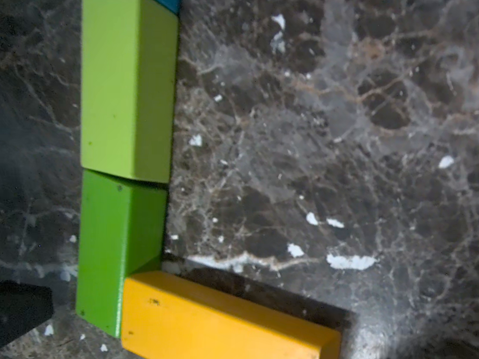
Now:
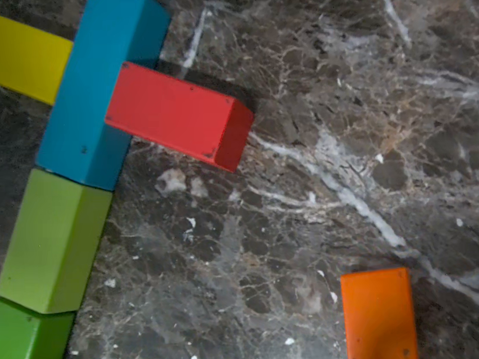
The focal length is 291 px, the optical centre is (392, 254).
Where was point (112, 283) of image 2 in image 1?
[198, 140]
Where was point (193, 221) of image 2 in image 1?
[280, 19]
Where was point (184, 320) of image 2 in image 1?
[290, 166]
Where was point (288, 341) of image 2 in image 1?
[444, 162]
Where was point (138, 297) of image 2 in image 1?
[230, 150]
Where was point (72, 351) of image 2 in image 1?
[172, 236]
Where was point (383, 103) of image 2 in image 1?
out of view
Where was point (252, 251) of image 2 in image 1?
[370, 34]
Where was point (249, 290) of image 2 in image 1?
[373, 98]
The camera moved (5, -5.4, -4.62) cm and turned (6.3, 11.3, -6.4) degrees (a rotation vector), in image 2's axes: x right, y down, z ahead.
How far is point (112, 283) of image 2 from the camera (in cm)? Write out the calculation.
Match in image 1: (198, 140)
Lens distortion: small, but non-square pixels can throw off triangulation
Estimated depth ≈ 15.0 cm
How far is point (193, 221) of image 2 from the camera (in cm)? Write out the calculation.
Match in image 1: (280, 19)
Lens distortion: small, but non-square pixels can throw off triangulation
Estimated depth ≈ 14.6 cm
